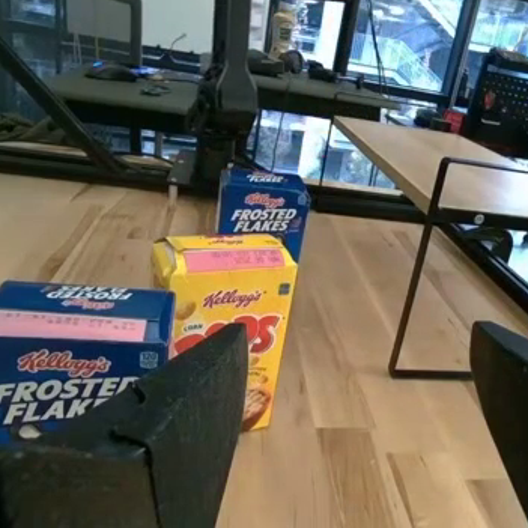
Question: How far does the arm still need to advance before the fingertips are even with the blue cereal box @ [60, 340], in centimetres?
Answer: Approx. 6.0 centimetres.

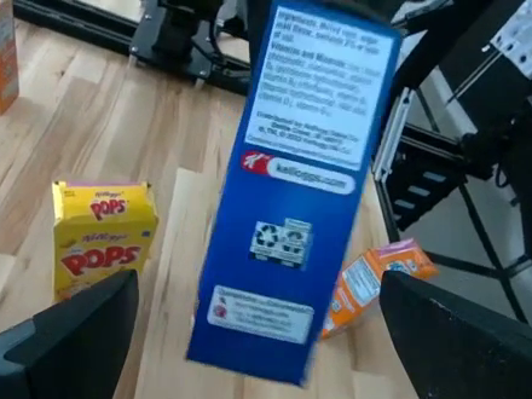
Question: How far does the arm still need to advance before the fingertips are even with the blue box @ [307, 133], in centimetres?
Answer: Approx. 2.7 centimetres.

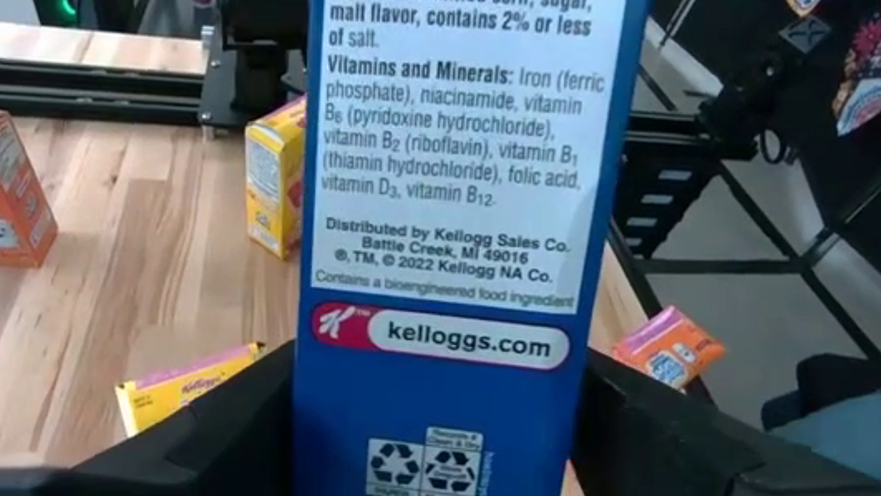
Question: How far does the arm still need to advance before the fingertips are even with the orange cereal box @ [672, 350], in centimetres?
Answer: Approx. 18.8 centimetres.

